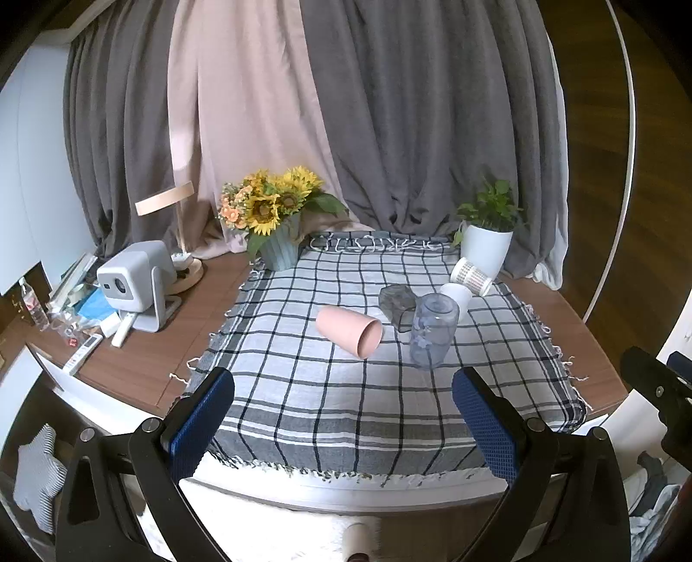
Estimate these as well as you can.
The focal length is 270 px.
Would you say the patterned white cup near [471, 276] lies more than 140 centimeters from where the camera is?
no
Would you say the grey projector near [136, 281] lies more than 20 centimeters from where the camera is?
yes
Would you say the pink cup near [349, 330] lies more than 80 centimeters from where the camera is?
no
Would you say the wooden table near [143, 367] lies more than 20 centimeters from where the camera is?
yes
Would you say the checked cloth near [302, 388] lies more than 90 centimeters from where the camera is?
no
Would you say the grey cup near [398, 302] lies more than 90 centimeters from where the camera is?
no
